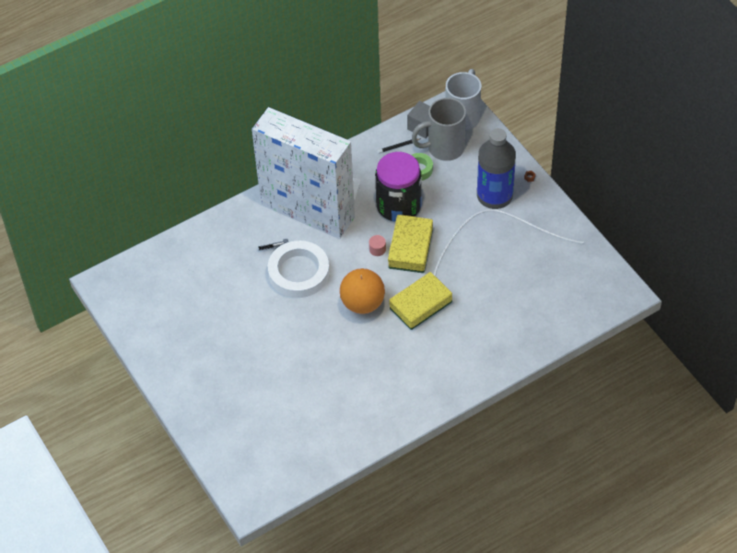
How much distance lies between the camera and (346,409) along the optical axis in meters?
3.040

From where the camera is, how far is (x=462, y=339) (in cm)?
311.8

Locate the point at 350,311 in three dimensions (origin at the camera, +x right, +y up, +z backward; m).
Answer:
(-0.032, -0.062, -3.159)

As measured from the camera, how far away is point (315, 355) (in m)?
3.107

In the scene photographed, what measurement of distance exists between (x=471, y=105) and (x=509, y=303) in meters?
0.420

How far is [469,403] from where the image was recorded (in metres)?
3.042

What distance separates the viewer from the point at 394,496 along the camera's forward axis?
3.627 m

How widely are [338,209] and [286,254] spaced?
13.1cm

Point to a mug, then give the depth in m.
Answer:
[444,129], 3.279 m

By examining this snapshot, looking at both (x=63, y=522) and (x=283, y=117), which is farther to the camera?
(x=283, y=117)

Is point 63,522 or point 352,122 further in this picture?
point 352,122

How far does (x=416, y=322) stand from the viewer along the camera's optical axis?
3123mm

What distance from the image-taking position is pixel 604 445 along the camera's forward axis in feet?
12.085

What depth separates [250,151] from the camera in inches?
151.02

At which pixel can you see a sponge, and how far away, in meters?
(420,300), 3.132 meters

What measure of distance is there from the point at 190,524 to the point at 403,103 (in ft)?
3.992

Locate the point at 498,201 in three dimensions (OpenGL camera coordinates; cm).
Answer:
(24.3, 14.0, -326.5)

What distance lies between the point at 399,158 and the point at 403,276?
21.9 centimetres

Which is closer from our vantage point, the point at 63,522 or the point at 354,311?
the point at 63,522
